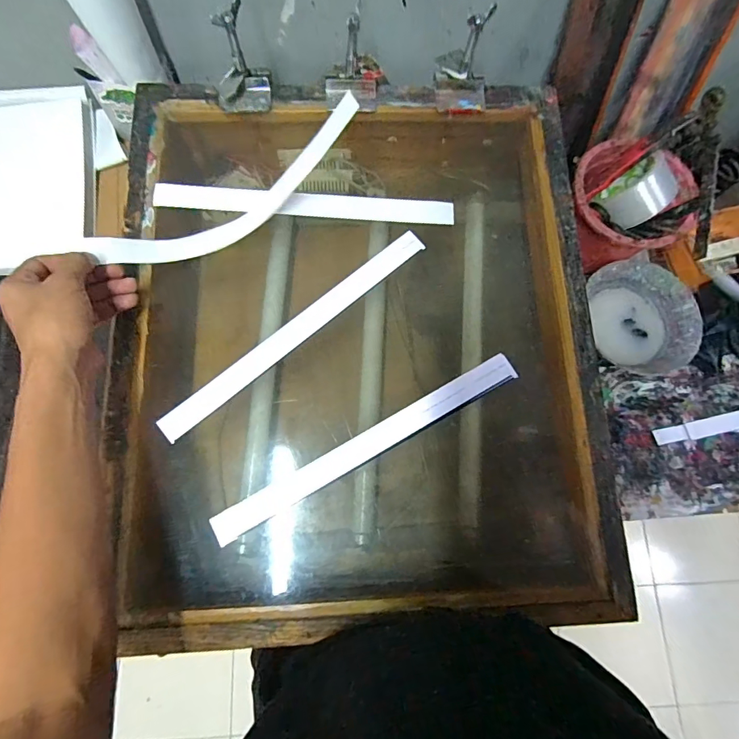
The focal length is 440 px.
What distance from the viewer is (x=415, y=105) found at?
52.5cm

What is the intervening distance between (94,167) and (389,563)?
686 millimetres

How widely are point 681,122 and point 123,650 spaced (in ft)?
2.679

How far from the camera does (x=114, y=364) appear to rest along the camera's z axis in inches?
17.29

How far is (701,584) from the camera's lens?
1.438m

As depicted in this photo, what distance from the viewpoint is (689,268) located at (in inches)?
24.55

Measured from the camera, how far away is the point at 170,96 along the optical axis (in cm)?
50.4

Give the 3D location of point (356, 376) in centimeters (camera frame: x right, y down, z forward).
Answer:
(-1.7, 0.9, 56.9)

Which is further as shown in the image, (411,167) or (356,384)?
(411,167)

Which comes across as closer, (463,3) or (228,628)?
(228,628)

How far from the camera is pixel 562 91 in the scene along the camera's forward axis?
57.5 cm

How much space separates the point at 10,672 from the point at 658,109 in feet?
2.892

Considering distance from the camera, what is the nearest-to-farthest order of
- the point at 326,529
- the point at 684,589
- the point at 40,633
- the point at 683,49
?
the point at 40,633 < the point at 326,529 < the point at 683,49 < the point at 684,589

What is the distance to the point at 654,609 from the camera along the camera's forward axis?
129.7cm

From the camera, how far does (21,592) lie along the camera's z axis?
0.889ft

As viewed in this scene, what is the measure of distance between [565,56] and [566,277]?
0.994ft

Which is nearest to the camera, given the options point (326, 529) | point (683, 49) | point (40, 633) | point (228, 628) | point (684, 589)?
point (40, 633)

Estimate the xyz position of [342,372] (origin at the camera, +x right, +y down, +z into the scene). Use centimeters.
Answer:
(-3.6, 0.5, 57.0)

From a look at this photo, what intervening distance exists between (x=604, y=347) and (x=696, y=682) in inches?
56.36

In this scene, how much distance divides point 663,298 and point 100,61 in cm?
79.5

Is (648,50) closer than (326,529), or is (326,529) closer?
(326,529)

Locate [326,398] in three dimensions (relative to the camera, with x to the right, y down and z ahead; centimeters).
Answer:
(-5.5, 3.7, 56.4)

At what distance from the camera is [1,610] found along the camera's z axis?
0.866ft
